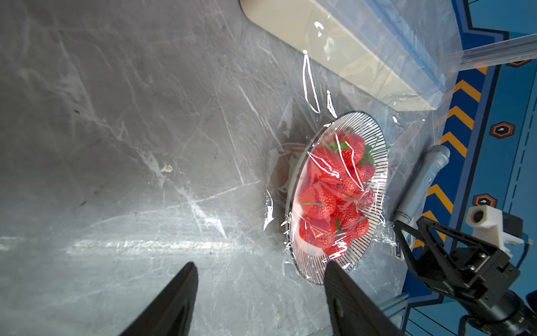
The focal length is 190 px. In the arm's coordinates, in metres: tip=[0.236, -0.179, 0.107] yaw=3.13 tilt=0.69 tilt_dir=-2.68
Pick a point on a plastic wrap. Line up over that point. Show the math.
Plastic wrap: pixel (398, 133)
Spot straight below the gripper: (202, 211)
Offset right in the picture ≈ 0.395 m
Offset up in the picture ≈ 0.060 m
Picture right, in the arm's axes = (cos(yaw), sin(yaw)) = (cos(3.13), sin(3.13)) = (-1.000, 0.012)
Picture up, in the arm's axes = (-sin(yaw), cos(yaw)) = (-0.012, -1.000)
Move = offset right × picture right + offset up × picture up = 0.395 × (-1.000, 0.012) + 0.060 × (-0.012, -1.000) = (-0.396, -0.055) m
Goal = tip + move = (0.236, -0.179) + (-0.396, -0.055) = (-0.160, -0.234) m
Distance to move = √((-0.396)² + (-0.055)²) = 0.400 m
Lined up to begin with (within 0.02 m)? 0.400 ≥ 0.02, so no
